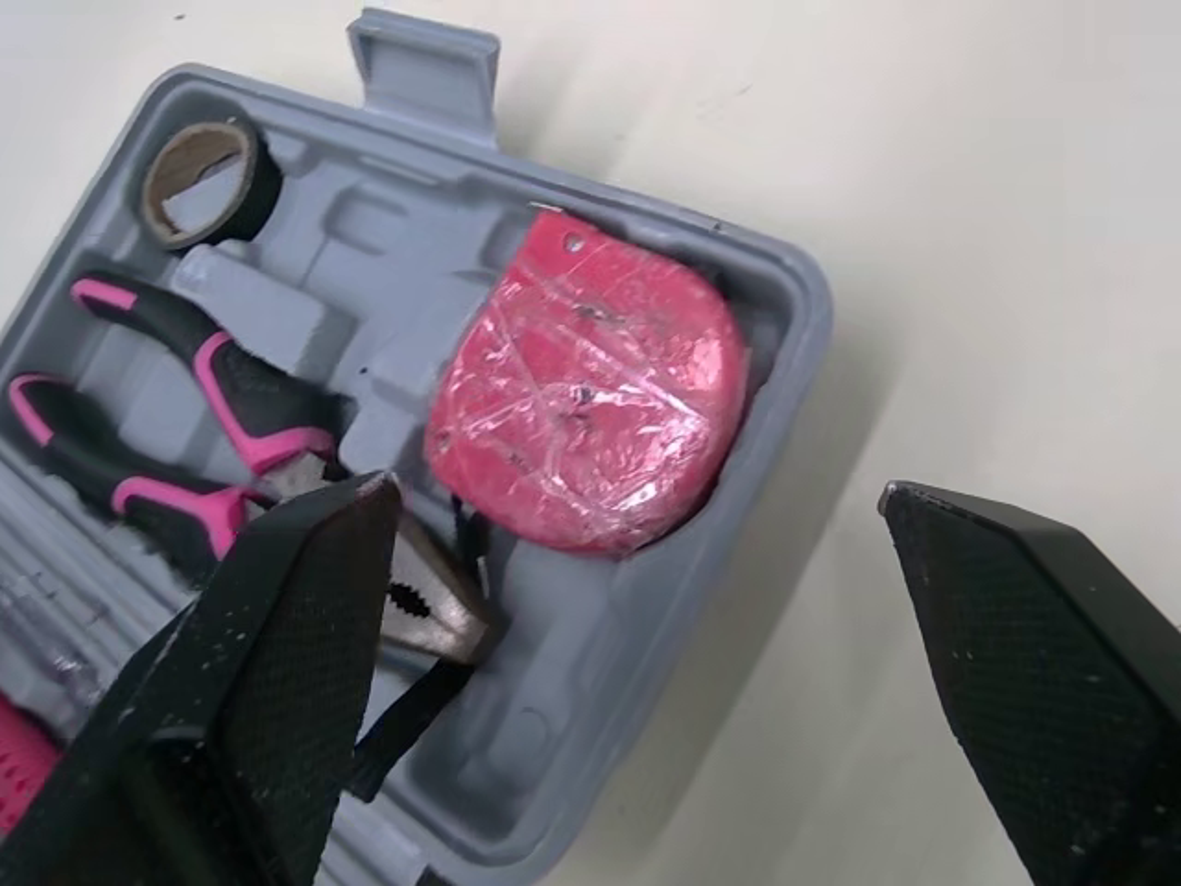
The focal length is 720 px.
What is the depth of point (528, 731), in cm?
13.3
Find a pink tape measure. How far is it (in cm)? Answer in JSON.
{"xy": [591, 379], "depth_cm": 12.7}
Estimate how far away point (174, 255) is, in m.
0.191
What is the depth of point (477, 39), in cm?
13.8
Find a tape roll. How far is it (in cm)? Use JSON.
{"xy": [203, 176], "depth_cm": 19.8}
